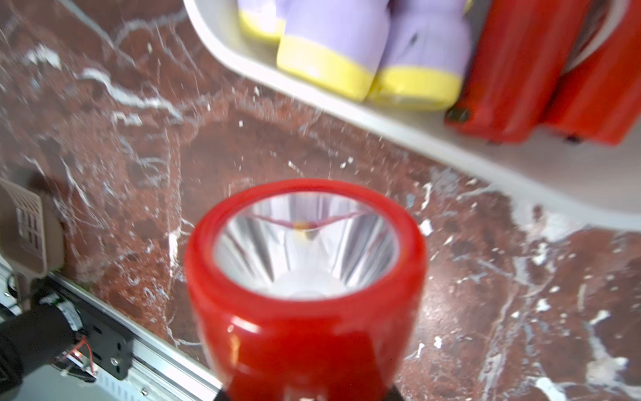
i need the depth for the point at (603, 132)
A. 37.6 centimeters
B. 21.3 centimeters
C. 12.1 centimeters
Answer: C.
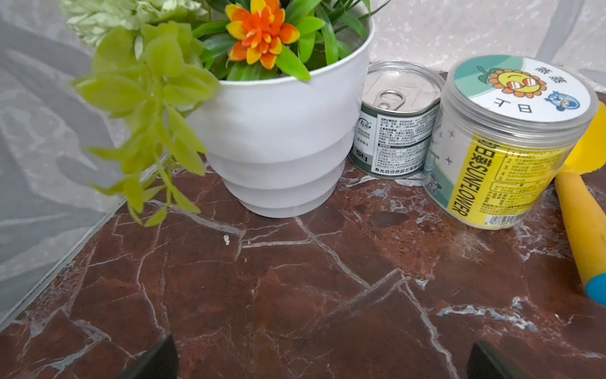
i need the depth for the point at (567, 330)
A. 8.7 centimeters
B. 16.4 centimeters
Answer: B.
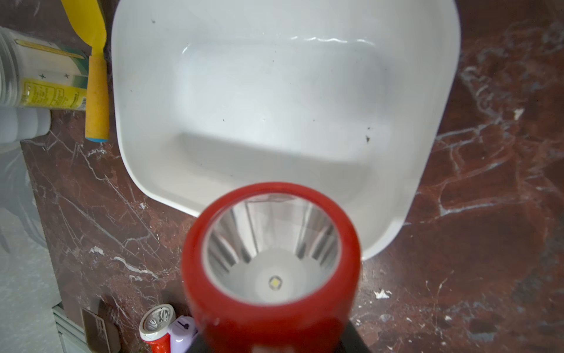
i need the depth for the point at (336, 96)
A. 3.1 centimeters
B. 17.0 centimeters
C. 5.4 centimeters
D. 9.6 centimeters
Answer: B.
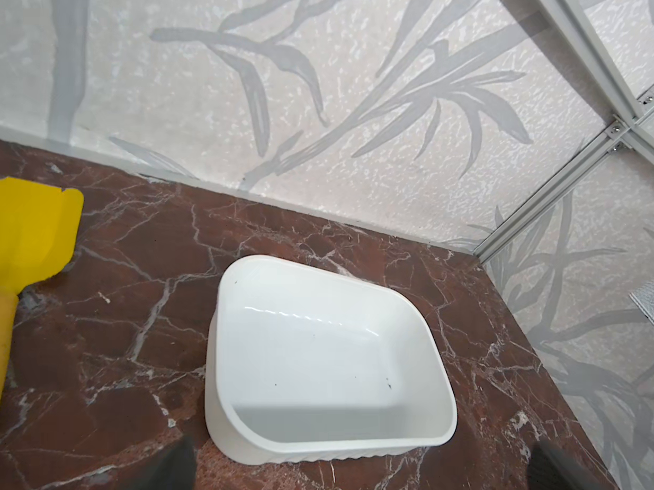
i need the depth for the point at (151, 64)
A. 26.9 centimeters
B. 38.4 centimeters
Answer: B.
